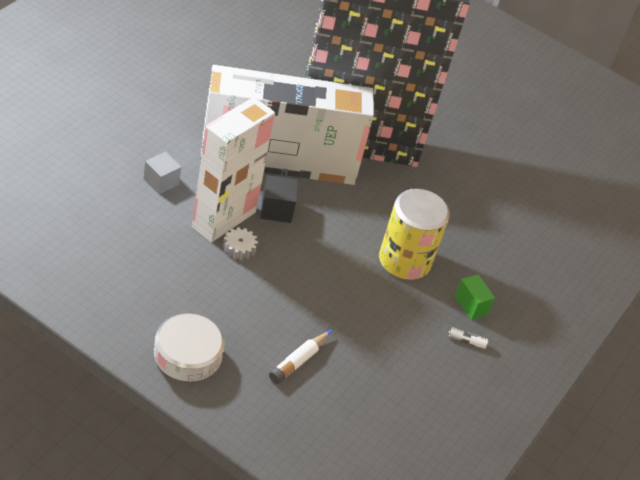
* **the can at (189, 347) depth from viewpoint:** 1.5 m
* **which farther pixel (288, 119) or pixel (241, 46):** pixel (241, 46)
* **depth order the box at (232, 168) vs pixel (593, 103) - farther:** pixel (593, 103)
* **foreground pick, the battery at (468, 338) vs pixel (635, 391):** the battery at (468, 338)
